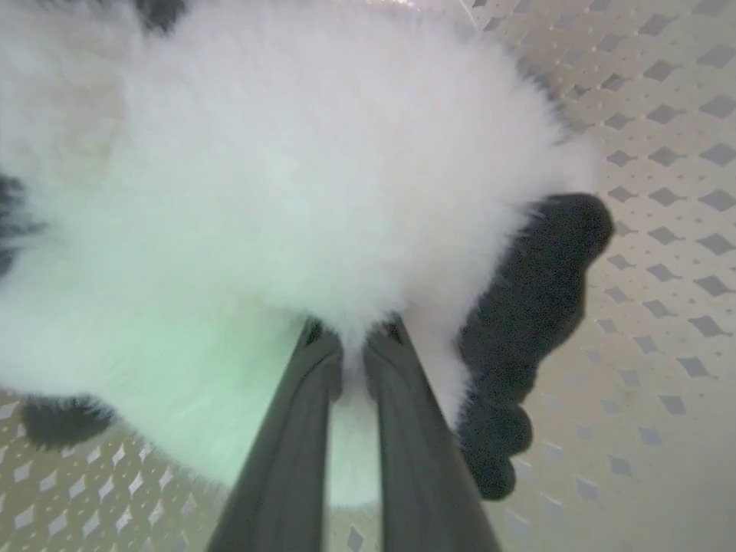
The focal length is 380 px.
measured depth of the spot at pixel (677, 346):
11.6 cm.
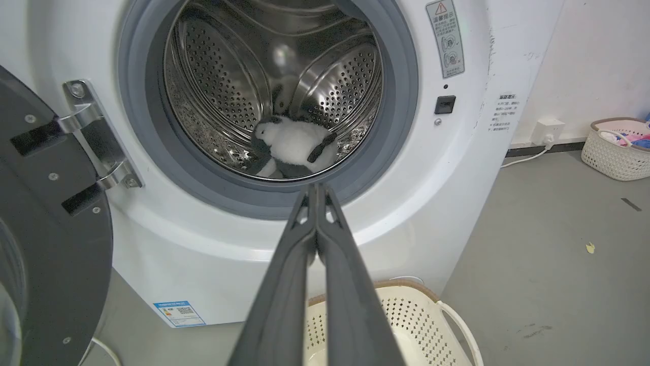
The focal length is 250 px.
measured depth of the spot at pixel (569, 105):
90.1 cm.
